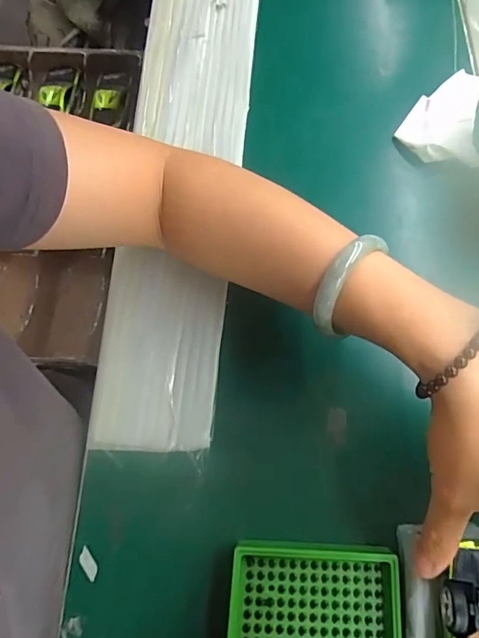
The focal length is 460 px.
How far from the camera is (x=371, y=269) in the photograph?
9.38 inches

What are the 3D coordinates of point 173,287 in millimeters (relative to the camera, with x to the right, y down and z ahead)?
(-42, -25, 322)

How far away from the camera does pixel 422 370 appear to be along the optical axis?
0.219 m

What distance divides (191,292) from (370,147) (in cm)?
19.5

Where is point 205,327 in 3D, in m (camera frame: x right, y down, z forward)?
(-0.020, 0.002, 0.323)

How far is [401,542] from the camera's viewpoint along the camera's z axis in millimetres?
286

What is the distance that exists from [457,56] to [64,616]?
498 mm

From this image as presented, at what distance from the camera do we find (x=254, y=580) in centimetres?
28.5

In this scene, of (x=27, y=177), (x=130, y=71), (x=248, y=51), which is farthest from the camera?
(x=130, y=71)

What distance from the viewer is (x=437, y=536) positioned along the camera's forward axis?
0.788 feet

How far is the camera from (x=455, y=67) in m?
0.365

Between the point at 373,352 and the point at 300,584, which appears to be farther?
the point at 373,352

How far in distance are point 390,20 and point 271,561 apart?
0.464m

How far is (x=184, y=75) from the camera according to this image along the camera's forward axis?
1.301ft

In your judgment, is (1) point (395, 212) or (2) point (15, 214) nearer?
(2) point (15, 214)

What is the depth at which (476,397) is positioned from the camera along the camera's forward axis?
20.5 cm

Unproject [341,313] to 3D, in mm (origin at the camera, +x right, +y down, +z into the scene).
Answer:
(55, -5, 241)

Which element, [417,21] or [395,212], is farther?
[417,21]

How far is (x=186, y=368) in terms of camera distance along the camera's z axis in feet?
1.067

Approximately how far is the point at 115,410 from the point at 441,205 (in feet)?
0.918

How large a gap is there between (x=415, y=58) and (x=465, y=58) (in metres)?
0.044

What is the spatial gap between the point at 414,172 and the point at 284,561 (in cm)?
28.8

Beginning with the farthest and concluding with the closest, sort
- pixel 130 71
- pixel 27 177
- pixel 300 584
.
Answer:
1. pixel 130 71
2. pixel 300 584
3. pixel 27 177
